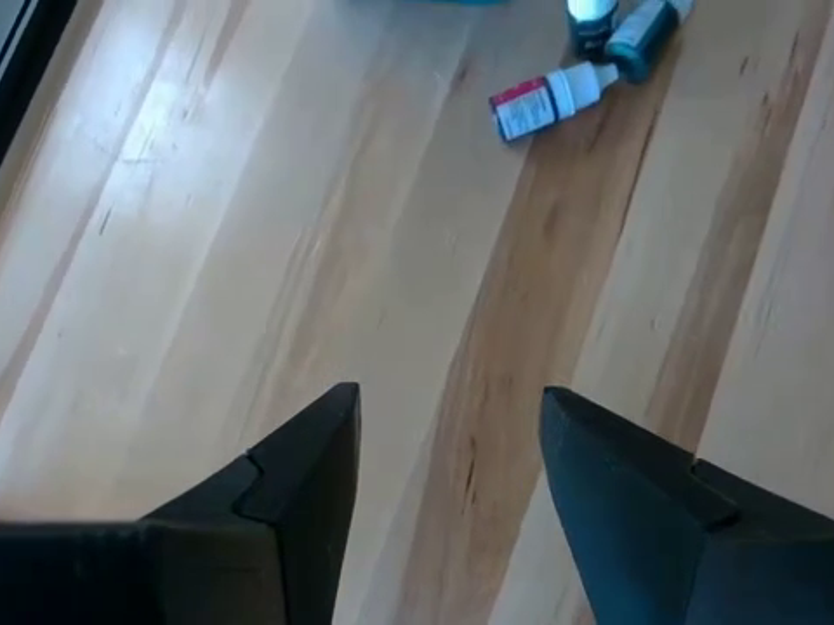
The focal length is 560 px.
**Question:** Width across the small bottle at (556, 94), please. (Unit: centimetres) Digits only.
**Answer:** 1.7

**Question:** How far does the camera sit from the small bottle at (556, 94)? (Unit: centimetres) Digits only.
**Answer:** 20.8

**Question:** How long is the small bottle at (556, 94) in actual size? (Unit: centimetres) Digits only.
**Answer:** 4.9

